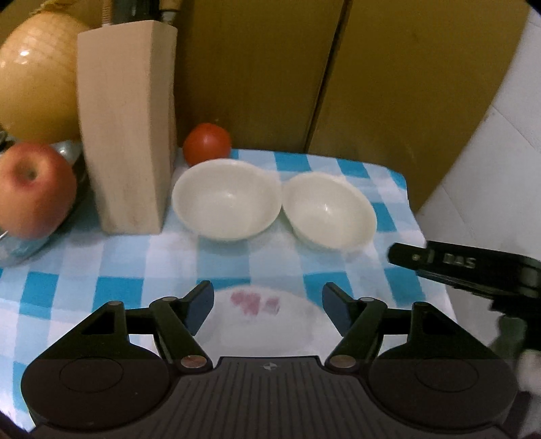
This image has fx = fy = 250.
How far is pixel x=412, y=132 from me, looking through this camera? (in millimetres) about 383mm
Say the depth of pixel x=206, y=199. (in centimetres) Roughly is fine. about 29cm
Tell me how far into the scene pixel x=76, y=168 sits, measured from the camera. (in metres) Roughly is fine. about 0.19m
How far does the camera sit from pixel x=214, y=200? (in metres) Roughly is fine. about 0.29m
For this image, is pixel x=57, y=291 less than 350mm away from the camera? yes
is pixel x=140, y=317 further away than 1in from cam yes
